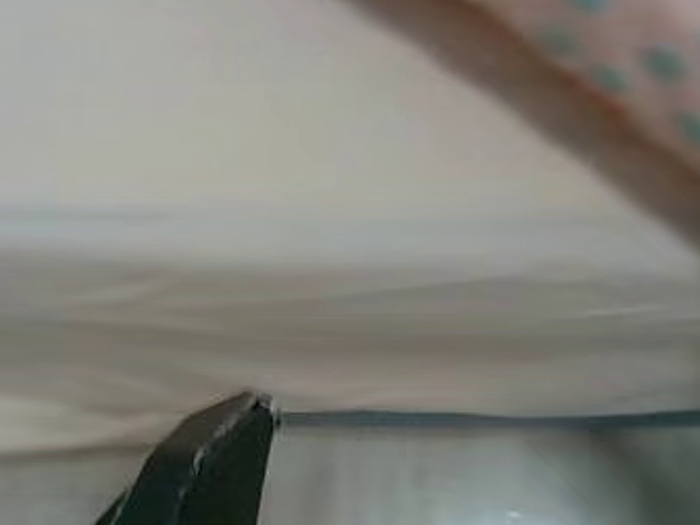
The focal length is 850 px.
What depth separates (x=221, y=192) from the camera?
0.35 m

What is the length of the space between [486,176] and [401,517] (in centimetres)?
41.7

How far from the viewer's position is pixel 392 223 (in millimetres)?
358

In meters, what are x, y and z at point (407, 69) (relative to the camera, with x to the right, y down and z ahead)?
(0.024, -0.079, 0.349)

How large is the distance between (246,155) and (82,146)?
0.212 feet

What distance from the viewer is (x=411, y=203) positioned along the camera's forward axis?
34.7cm

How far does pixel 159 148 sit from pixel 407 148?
9.9 centimetres

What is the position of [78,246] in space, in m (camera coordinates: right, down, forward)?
(-0.110, -0.006, 0.365)

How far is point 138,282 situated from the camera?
38.8 cm

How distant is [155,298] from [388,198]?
0.413 feet

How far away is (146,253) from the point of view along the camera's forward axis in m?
0.36

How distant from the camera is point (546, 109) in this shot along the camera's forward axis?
0.34 m

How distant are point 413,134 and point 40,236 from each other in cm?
15.7

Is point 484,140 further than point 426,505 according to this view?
No

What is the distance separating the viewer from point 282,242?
1.202 ft

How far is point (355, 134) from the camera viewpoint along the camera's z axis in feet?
1.14

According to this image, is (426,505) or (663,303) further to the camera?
(426,505)

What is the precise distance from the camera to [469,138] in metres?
0.34

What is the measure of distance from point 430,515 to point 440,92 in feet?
1.43

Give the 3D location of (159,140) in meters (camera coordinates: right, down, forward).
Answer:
(-0.075, -0.048, 0.352)
